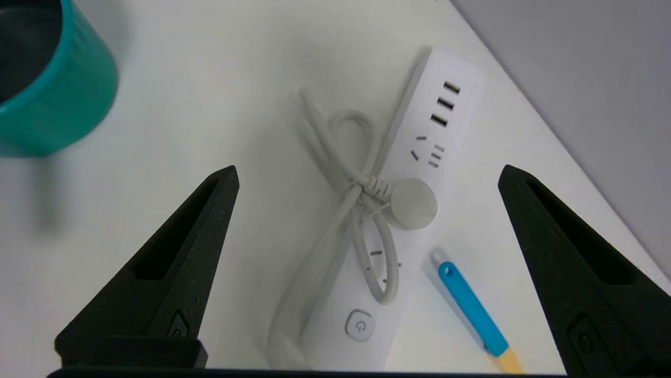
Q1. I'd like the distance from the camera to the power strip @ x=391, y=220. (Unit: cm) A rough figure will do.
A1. 24cm, roughly.

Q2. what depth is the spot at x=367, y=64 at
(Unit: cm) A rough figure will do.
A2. Its depth is about 27cm.

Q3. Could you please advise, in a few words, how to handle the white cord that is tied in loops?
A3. Hold it gently; avoid yanking or kinking.

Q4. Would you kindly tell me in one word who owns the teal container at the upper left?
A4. Unknown

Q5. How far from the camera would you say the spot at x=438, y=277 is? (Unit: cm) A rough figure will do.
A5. That's 25cm.

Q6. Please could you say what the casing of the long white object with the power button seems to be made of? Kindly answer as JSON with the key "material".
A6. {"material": "plastic"}

